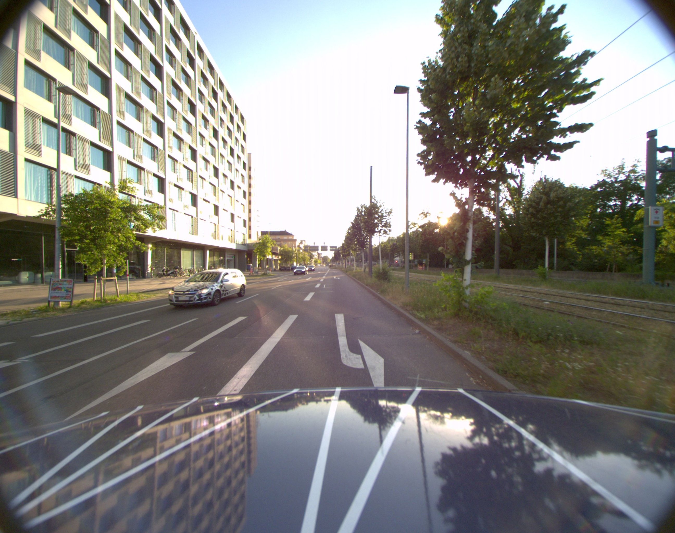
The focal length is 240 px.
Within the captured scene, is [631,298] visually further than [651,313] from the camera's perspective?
Yes

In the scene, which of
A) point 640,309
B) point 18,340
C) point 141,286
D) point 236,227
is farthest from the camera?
point 236,227

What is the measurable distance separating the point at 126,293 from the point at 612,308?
69.2 feet

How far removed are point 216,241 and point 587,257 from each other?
45355mm

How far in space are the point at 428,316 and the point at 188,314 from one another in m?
8.29

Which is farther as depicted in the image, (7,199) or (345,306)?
(7,199)

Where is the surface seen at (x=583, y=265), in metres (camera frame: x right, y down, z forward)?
(26.63, -0.46, 25.74)

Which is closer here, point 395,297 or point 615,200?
point 395,297

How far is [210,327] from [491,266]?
142ft

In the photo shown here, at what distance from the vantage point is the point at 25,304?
33.8 feet

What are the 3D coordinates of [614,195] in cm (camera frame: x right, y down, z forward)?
(5304, -1418, 4553)

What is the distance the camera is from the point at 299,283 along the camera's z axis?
20753 millimetres

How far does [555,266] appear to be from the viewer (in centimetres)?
2723

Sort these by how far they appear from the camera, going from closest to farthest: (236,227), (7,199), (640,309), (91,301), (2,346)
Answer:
(2,346) < (640,309) < (91,301) < (7,199) < (236,227)

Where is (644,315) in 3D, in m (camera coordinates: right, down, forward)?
(8.71, 1.31, 6.75)

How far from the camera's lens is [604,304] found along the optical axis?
8.53m

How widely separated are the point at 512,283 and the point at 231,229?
1568 inches

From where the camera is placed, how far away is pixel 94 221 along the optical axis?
407 inches

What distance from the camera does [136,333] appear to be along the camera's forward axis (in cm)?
634

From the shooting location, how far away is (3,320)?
7926 millimetres

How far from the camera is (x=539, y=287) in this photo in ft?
44.4

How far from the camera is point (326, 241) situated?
72225mm

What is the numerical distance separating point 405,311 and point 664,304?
9610 mm
